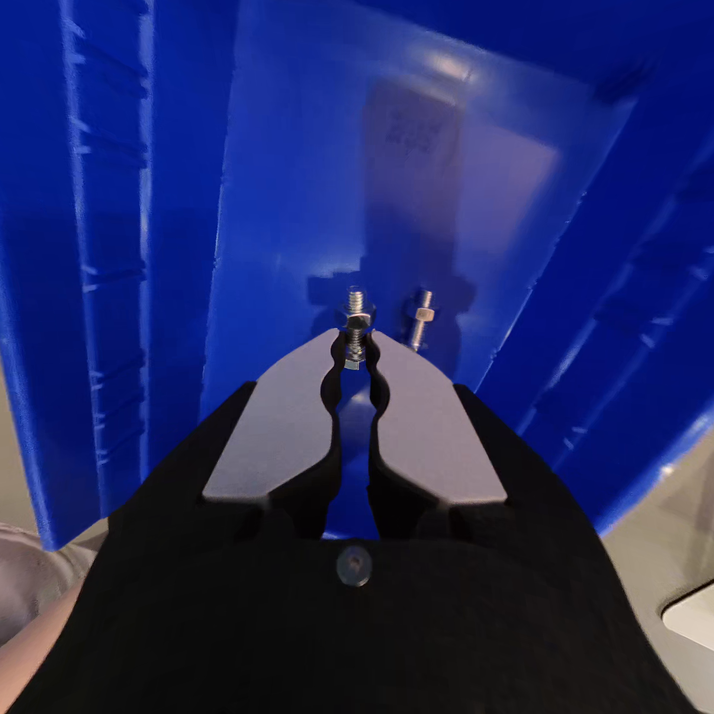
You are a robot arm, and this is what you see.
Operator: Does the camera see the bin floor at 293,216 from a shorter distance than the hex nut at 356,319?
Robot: no
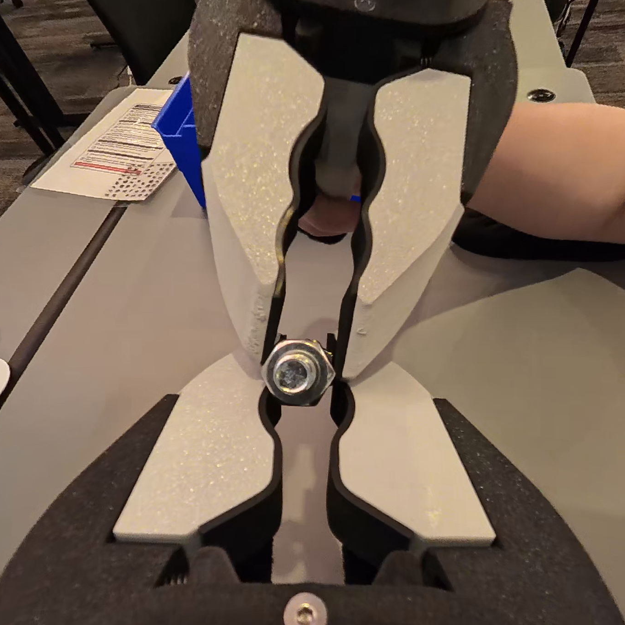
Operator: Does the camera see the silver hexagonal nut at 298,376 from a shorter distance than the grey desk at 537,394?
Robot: yes
